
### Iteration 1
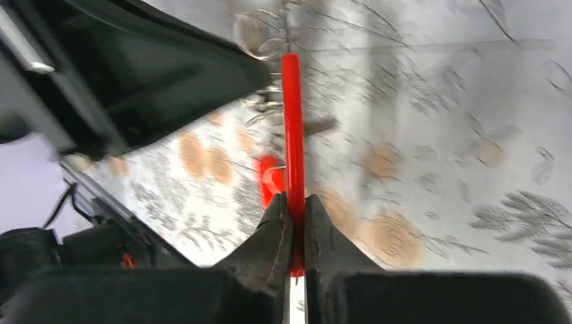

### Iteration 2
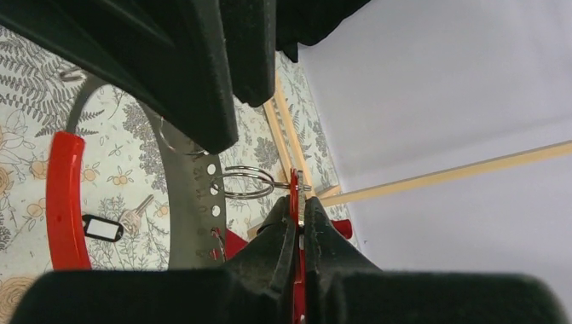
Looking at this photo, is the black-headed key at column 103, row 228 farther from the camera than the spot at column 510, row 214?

no

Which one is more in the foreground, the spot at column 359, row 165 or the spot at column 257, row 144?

the spot at column 257, row 144

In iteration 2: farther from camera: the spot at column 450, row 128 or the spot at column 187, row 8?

the spot at column 450, row 128

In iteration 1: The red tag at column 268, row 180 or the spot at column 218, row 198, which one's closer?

the red tag at column 268, row 180

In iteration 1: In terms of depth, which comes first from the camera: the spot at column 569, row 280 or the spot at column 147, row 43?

the spot at column 569, row 280

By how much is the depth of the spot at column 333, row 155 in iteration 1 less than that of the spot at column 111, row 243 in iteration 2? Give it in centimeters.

20.0 cm

